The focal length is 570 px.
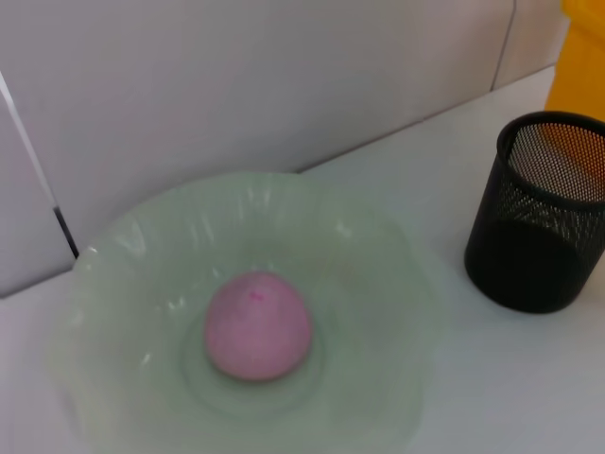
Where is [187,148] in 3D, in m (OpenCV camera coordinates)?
(-0.077, -0.058, 0.410)

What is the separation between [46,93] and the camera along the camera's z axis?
33.0 centimetres

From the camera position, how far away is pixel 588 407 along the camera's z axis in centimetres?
34.2

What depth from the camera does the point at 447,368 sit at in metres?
0.360

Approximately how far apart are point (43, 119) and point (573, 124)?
0.321 metres

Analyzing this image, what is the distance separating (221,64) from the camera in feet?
1.244

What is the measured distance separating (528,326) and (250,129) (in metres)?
0.237

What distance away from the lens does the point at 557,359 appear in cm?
36.3

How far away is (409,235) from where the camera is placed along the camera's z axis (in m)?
0.434

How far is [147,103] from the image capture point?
14.52 inches

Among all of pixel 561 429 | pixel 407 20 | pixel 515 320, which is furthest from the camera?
pixel 407 20

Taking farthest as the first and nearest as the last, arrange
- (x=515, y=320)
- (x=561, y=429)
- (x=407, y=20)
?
(x=407, y=20), (x=515, y=320), (x=561, y=429)

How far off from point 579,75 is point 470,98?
115mm

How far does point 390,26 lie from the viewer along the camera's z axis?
0.439m

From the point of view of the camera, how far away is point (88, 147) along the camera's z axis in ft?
1.203

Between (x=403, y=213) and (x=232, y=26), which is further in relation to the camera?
(x=403, y=213)

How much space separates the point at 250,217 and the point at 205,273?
2.09 inches

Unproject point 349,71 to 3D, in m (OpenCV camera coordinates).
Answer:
(0.041, -0.122, 0.445)

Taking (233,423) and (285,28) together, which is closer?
(233,423)

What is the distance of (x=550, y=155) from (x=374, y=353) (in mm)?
174

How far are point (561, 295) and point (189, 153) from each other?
269mm

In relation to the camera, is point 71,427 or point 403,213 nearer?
point 71,427

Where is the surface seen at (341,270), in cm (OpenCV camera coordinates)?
(3.2, 2.9, 40.1)
